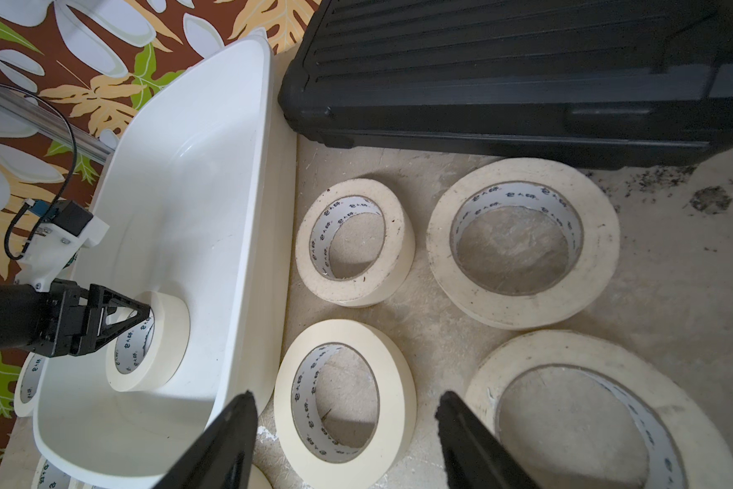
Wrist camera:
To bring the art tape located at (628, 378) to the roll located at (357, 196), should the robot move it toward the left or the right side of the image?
Left
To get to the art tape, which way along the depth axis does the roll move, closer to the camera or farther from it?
Closer
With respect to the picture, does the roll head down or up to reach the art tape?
Down
